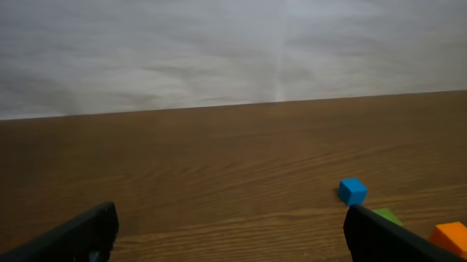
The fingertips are 7.1 inches off the table.
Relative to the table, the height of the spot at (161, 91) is 2.0 inches.
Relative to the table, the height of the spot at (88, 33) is 7.8 inches.
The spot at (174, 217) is 0.0 inches above the table.
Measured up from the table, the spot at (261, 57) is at 5.2 inches.
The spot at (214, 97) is 1.0 inches above the table.
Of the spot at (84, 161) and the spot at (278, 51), the spot at (278, 51) is higher.
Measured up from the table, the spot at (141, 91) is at 2.2 inches.
